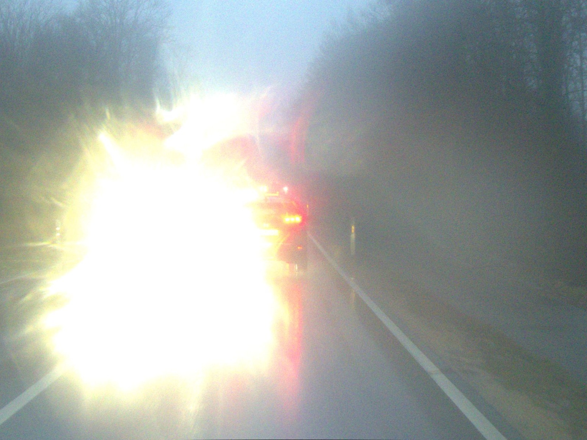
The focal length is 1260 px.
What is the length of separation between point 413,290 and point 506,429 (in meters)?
12.9

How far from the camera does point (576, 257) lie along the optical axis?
37035mm

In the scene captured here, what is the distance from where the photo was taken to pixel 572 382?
11.3 meters

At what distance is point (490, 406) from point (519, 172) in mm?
46219

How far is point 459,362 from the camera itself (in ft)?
41.4

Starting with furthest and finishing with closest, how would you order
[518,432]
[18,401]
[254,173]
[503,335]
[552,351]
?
[254,173] → [503,335] → [552,351] → [18,401] → [518,432]

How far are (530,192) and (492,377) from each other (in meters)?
41.9

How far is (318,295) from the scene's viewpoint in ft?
82.7

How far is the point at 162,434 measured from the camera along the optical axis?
310 inches

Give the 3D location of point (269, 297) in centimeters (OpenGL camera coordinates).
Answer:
(-48, -155, -2518)

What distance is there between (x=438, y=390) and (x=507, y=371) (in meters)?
1.19

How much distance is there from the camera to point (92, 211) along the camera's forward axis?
1379 inches

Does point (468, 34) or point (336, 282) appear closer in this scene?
point (336, 282)

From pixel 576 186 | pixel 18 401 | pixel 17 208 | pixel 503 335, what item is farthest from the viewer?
pixel 17 208

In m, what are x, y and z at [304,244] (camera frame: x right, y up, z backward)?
(0.22, -0.49, -25.02)

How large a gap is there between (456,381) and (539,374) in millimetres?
1194

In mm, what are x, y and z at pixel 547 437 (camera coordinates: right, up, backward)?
(1693, -1438, -8381)

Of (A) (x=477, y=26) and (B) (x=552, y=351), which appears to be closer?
(B) (x=552, y=351)

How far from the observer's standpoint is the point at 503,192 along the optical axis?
5510 centimetres

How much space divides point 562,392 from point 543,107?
28.5 meters

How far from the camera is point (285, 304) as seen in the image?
25034 mm

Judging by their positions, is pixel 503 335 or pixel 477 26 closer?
pixel 503 335

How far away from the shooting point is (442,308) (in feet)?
61.2
